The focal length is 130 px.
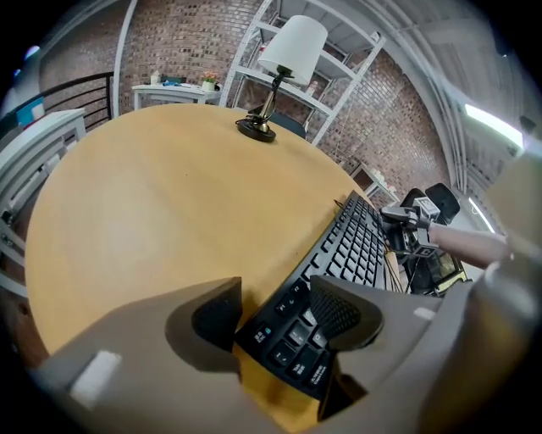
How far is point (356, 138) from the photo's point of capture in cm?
158.8

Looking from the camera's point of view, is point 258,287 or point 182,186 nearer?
point 258,287

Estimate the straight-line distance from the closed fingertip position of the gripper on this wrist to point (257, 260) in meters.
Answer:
0.029

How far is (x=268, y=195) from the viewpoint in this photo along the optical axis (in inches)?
7.78

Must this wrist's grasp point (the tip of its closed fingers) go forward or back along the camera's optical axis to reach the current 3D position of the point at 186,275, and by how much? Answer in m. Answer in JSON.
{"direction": "back", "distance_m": 0.023}

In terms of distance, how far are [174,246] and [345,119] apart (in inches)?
85.66

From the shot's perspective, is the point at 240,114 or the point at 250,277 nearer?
the point at 250,277

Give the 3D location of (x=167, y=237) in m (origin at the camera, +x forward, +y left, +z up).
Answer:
(0.097, 0.098, -0.022)

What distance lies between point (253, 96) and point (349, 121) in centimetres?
134.3

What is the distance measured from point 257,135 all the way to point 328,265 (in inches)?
14.42

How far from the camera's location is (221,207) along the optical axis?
146 millimetres

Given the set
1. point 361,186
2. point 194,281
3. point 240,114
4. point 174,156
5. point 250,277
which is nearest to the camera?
point 194,281

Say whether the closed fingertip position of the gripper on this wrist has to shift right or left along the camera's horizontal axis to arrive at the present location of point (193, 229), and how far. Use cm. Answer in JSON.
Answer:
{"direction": "left", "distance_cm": 8.8}

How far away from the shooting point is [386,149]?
1632 mm

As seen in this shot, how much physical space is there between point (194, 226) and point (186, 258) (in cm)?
3.4

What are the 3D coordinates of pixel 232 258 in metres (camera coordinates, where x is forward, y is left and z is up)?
(0.115, 0.039, -0.042)

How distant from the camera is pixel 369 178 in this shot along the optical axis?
6.813ft

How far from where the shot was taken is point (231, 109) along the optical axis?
537mm

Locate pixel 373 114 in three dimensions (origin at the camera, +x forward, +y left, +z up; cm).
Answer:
(127.1, -144.5, 144.1)

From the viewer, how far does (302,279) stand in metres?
0.119

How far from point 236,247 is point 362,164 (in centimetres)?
243.6

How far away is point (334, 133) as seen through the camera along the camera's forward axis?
158.0 cm

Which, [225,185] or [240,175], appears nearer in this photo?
[225,185]

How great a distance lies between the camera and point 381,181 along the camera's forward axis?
160.2cm

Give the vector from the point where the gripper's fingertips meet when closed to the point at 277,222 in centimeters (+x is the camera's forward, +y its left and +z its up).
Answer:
(5.9, 0.3, 4.2)

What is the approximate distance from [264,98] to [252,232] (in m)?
1.856

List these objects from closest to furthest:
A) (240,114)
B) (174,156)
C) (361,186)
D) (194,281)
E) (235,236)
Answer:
1. (194,281)
2. (235,236)
3. (174,156)
4. (240,114)
5. (361,186)
